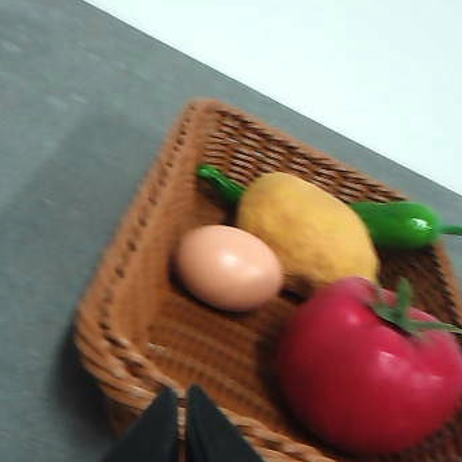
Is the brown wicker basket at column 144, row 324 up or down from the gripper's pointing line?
down
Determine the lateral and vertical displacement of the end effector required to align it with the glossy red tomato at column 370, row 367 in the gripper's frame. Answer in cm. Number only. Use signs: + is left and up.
(-7.6, -6.0)
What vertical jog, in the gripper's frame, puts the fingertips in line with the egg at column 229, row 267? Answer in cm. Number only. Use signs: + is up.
-4.3
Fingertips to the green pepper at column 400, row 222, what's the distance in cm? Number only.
31.2
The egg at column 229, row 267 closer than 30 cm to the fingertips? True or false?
True
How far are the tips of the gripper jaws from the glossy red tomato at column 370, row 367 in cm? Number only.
15.0
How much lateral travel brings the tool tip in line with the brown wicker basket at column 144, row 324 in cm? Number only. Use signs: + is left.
1.9
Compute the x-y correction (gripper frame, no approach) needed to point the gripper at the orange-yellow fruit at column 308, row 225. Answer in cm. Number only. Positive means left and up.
(-6.9, -3.3)
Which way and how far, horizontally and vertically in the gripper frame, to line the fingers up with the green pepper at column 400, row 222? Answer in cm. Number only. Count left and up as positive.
(-13.9, -4.8)
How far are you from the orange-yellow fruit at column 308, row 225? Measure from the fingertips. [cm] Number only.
23.6
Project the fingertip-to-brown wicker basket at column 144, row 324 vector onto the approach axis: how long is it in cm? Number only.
15.5
